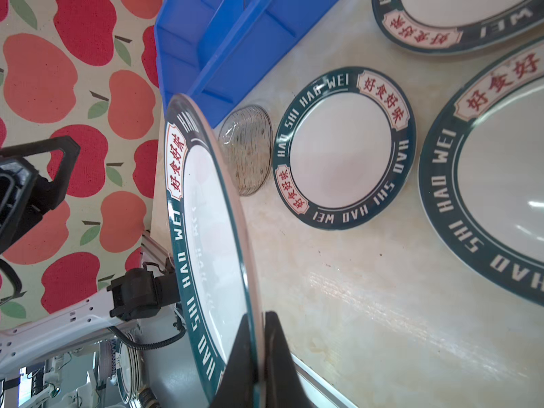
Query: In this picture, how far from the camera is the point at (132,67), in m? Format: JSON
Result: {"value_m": 0.650}
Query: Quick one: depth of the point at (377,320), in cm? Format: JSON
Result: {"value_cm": 26.1}
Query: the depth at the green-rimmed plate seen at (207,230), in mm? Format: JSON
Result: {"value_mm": 157}
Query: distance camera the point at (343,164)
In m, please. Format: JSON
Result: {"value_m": 0.285}
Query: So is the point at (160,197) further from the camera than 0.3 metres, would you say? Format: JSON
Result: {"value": true}
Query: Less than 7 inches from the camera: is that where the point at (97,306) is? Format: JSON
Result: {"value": false}
